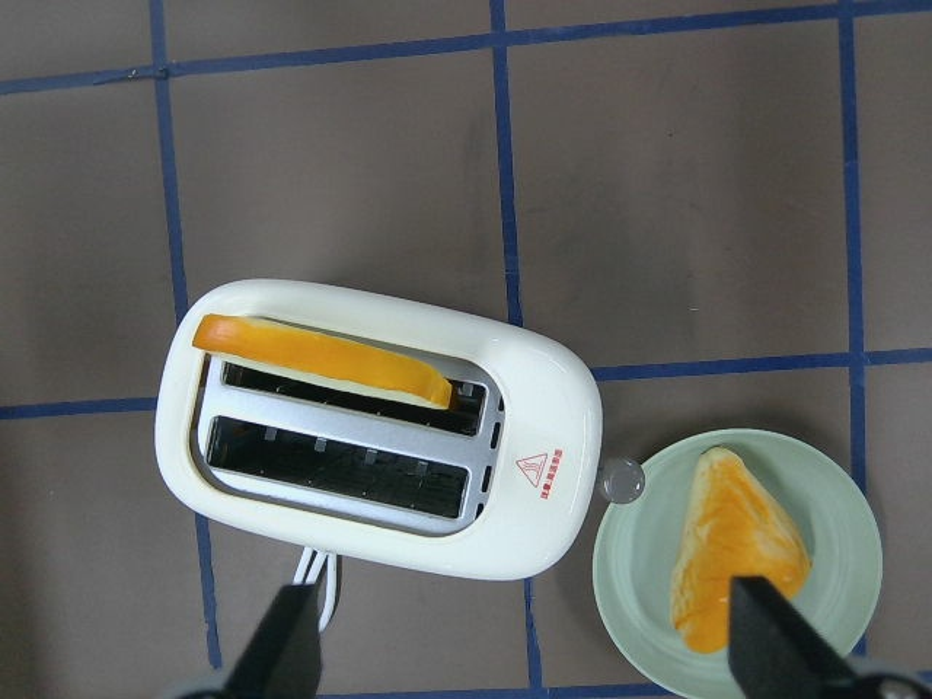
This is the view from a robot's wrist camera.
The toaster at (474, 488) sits 176 mm from the gripper's fingertips.
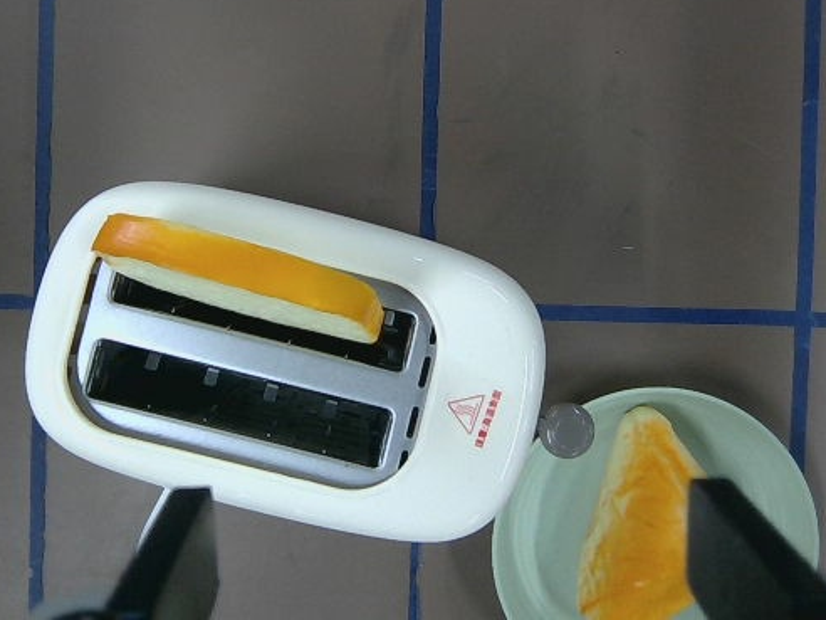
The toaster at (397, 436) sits 178 mm from the gripper's fingertips.
